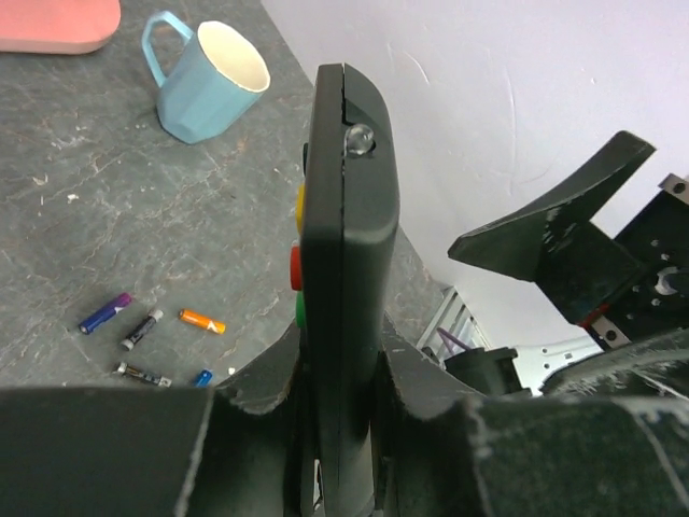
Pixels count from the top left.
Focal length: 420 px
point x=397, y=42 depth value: 70.4 centimeters
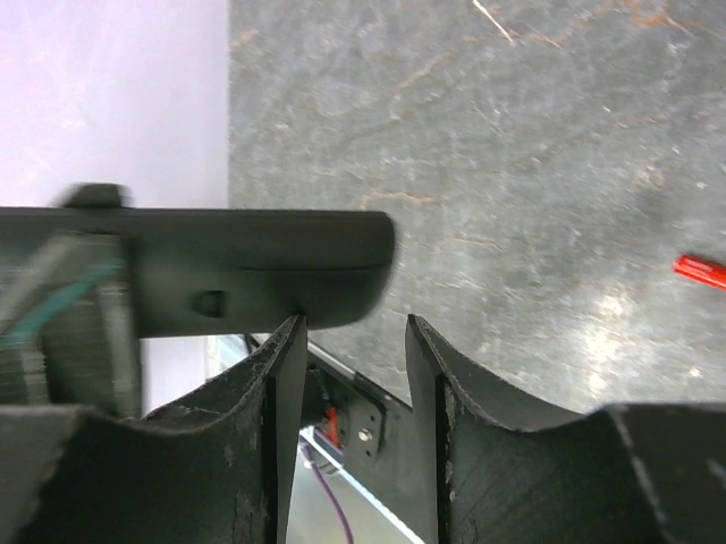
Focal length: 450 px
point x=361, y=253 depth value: 14.8 centimeters
